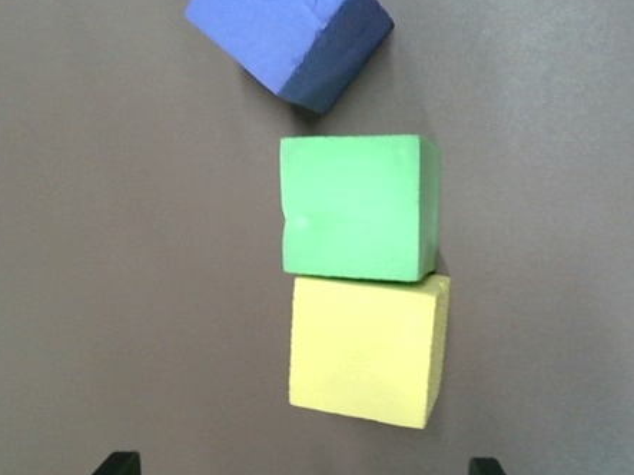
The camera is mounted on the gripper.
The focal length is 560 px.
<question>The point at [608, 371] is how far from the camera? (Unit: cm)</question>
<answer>26 centimeters</answer>
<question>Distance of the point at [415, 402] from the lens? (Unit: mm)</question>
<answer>231 millimeters</answer>
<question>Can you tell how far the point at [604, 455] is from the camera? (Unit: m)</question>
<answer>0.26 meters</answer>
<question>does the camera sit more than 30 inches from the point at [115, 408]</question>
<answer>no</answer>
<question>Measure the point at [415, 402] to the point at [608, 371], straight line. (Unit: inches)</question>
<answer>4 inches</answer>
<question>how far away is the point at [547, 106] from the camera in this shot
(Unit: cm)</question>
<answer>26 centimeters</answer>
